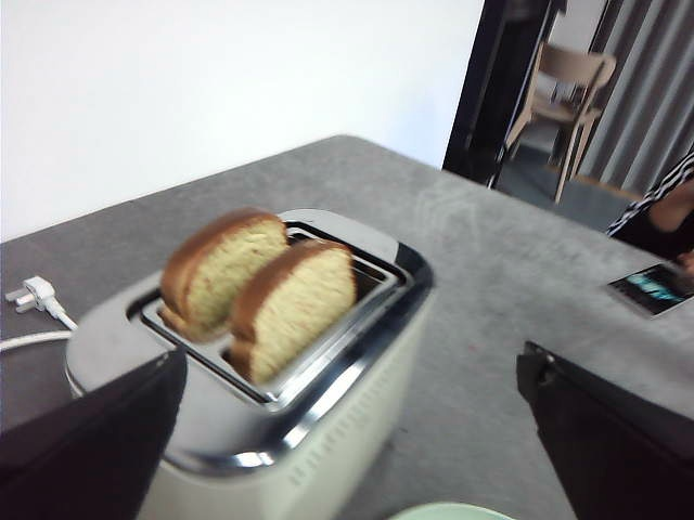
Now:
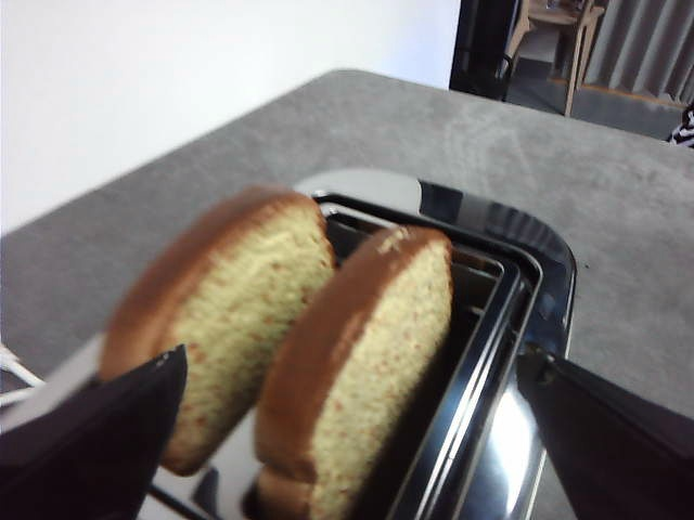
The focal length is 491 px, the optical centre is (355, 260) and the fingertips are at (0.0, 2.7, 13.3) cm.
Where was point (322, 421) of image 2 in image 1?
[261, 313]
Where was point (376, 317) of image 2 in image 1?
[295, 275]
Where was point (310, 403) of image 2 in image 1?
[255, 301]
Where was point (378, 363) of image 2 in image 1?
[296, 301]
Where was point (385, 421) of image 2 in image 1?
[299, 341]
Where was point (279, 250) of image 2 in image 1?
[258, 243]
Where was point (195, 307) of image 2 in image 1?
[211, 259]
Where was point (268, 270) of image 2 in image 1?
[250, 252]
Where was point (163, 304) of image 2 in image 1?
[196, 253]
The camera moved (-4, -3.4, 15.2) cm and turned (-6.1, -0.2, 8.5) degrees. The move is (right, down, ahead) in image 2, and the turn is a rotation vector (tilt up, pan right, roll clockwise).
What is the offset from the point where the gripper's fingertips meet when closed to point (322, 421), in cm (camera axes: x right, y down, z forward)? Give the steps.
Same point in image 1: (261, 313)
Lens distortion: small
Without the rotation = (261, 313) rotated by (6.1, 0.2, -8.5) degrees = (268, 274)
Disparity in y = 274 − 421 = -147 px
Pixels from centre = 274 − 260 = 14 px
Depth = (focal length × move down − pixels from centre × move ahead) / disparity = (491 × (-3.4) − 14 × 15.2) / (-147) = (-1669.4 − 212.8) / (-147) = -1882.2 / (-147) = 12.8 cm
Right of the camera = (x − centre x) × depth / focal length = (322 − 355) × 12.8 / 491 = -0.9 cm
Down from the camera = (y − centre y) × depth / focal length = (421 − 260) × 12.8 / 491 = 4.2 cm
Offset = (right, down, depth) − fingertips = (-0.9, 4.2, 12.8) − (0.0, 2.7, 13.3) = (-0.9, 1.5, -0.5) cm
Between the fingers? maybe
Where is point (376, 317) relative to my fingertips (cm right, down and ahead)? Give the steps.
Same point in image 1: (295, 275)
Lens distortion: small
Without the rotation = (295, 275) rotated by (6.1, 0.2, -8.5) degrees = (296, 231)
Disparity in y = 231 − 317 = -86 px
Pixels from centre = 231 − 260 = -29 px
Depth = (focal length × move down − pixels from centre × move ahead) / disparity = (491 × (-3.4) − (-29) × 15.2) / (-86) = (-1669.4 − (-440.8)) / (-86) = -1228.6 / (-86) = 14.3 cm
Right of the camera = (x − centre x) × depth / focal length = (376 − 355) × 14.3 / 491 = 0.6 cm
Down from the camera = (y − centre y) × depth / focal length = (317 − 260) × 14.3 / 491 = 1.7 cm
Offset = (right, down, depth) − fingertips = (0.6, 1.7, 14.3) − (0.0, 2.7, 13.3) = (0.6, -1.0, 1.0) cm
Between the fingers? maybe
